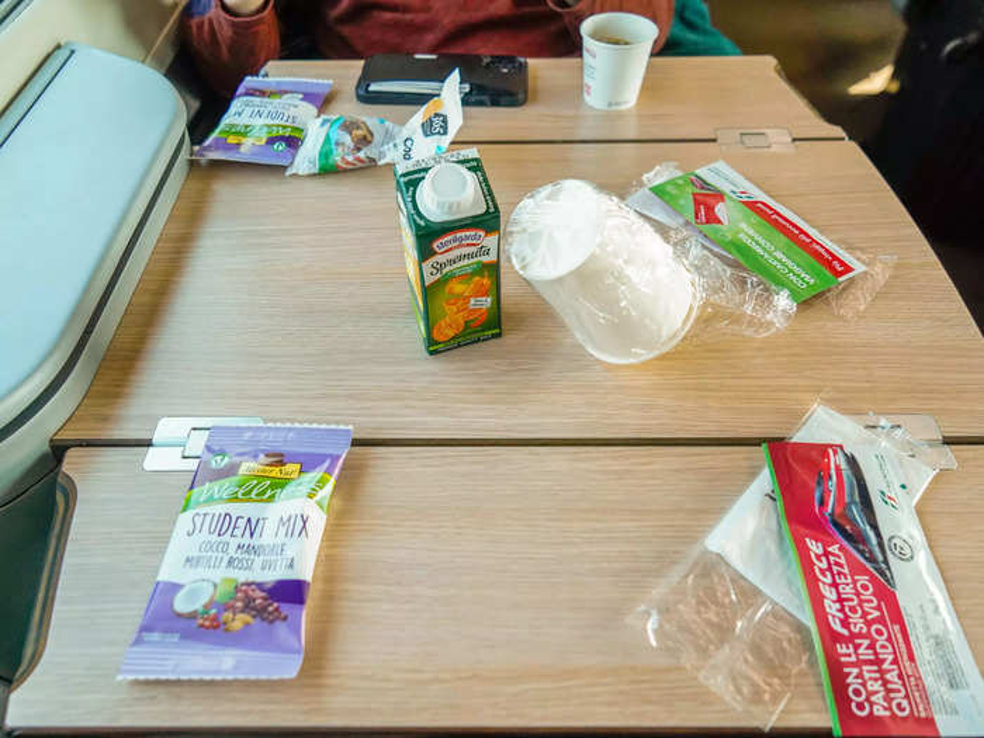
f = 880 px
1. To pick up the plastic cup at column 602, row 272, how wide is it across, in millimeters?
Approx. 66 mm.
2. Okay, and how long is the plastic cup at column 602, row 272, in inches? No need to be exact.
Approx. 4 in.
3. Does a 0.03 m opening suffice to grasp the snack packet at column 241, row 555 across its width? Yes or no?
No.
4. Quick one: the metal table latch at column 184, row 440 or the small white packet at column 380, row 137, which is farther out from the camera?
The small white packet.
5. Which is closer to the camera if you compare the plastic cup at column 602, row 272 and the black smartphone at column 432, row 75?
The plastic cup.
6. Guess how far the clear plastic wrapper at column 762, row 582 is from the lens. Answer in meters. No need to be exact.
Approx. 0.41 m.
